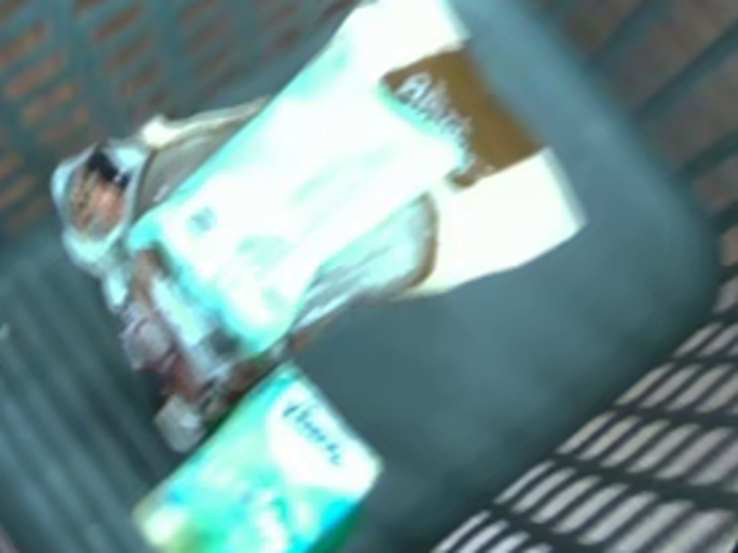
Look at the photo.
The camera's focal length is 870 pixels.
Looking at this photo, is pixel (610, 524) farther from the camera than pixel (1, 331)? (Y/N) N.
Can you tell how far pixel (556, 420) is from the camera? 42.2 centimetres.
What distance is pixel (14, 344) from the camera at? 39.6 centimetres.
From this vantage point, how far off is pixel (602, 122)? 45.3 centimetres.
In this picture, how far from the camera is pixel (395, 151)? 38.4 centimetres.
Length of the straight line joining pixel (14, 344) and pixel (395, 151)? 19.6 centimetres.
